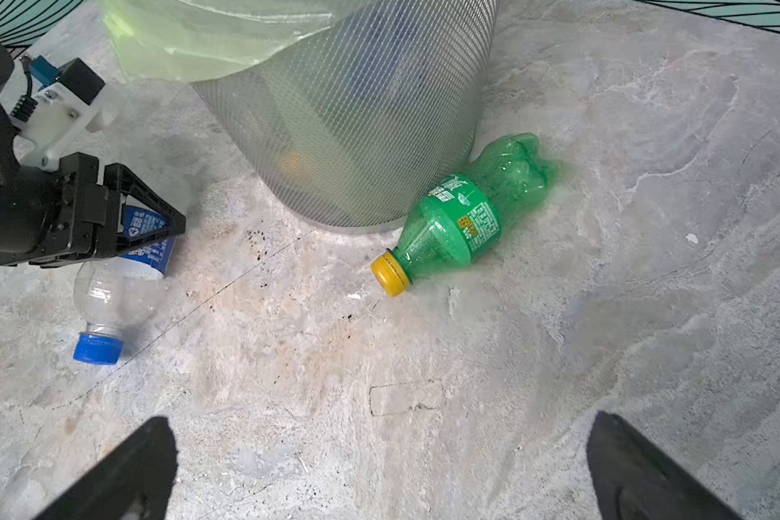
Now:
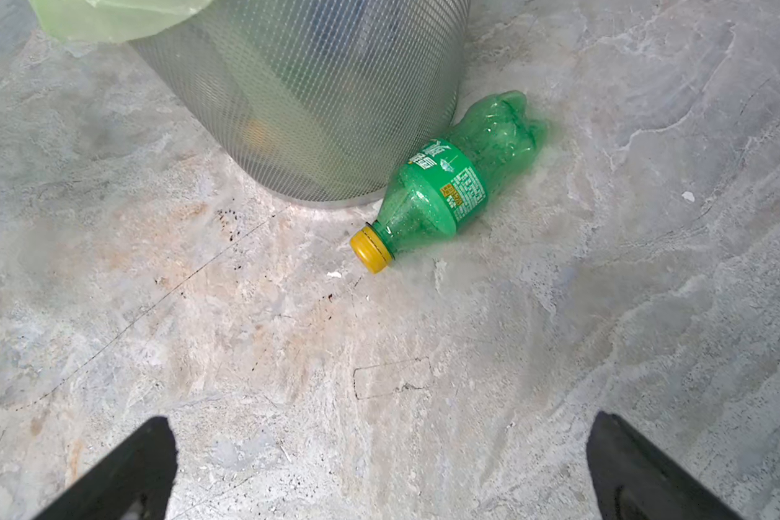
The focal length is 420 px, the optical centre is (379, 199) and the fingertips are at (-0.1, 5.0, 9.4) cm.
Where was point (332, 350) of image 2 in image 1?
[350, 367]
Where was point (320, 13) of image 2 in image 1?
[361, 65]
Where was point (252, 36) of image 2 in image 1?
[302, 83]
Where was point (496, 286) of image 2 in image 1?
[506, 315]
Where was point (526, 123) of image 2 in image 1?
[538, 163]
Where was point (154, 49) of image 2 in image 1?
[213, 89]
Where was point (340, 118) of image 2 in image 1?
[369, 153]
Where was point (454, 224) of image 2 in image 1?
[469, 254]
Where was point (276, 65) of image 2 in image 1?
[319, 107]
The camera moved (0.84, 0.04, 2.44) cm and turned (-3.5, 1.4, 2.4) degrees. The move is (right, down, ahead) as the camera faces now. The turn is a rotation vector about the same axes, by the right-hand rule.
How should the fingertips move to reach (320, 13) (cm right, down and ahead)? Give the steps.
In image 1: (361, 65)
Lens distortion: small, but non-square pixels can throw off triangulation
Depth by eye ~ 18.7 cm
Right of the camera ~ -2.6 cm
Down from the camera ~ -7.8 cm
Offset = (right, down, depth) - fingertips = (-2.6, -7.8, 18.7) - (-0.1, 5.0, 9.4) = (-2.5, -12.8, 9.3) cm
Between the fingers? no
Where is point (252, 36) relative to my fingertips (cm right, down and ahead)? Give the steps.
In image 1: (302, 83)
Lens distortion: small
Corrected for the turn = (302, 83) rotated by (3.5, -1.4, -2.4) degrees = (284, 58)
Disparity in x = 284 - 252 = 32 px
Pixels from centre = 284 - 379 = -95 px
Depth = (focal length * move right - pixels from centre * move ahead) / disparity = (420 * 0.84 - (-95) * 2.44) / 32 = (352.8 - (-231.8)) / 32 = 584.6 / 32 = 18.3 cm
Right of the camera ~ -5.6 cm
Down from the camera ~ -6.7 cm
Offset = (right, down, depth) - fingertips = (-5.6, -6.7, 18.3) - (-0.1, 5.0, 9.4) = (-5.5, -11.7, 8.9) cm
Between the fingers? no
